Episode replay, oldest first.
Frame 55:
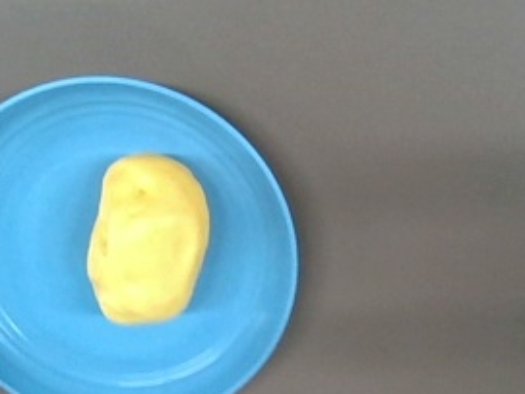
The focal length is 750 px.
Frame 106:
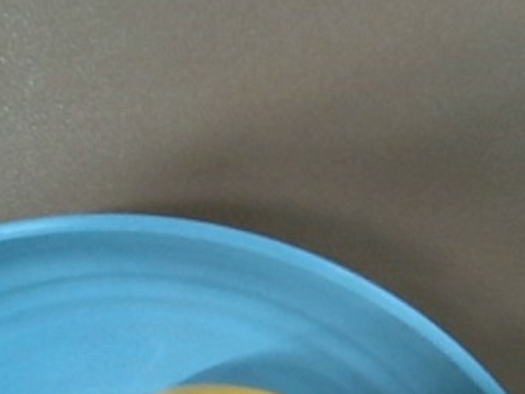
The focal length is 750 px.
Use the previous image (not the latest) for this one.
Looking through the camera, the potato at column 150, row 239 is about 373 millimetres away.
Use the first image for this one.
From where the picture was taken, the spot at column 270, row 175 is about 392 millimetres away.
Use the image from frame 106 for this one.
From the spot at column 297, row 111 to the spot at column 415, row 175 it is 29 millimetres.
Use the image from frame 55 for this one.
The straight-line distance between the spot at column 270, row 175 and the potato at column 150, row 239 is 70 millimetres.
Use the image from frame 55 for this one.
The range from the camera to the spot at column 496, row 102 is 409 millimetres.
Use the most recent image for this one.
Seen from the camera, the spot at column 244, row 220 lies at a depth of 163 millimetres.
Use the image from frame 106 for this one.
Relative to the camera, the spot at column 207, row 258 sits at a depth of 147 millimetres.
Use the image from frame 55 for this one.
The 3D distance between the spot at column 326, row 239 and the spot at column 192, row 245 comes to 85 millimetres.
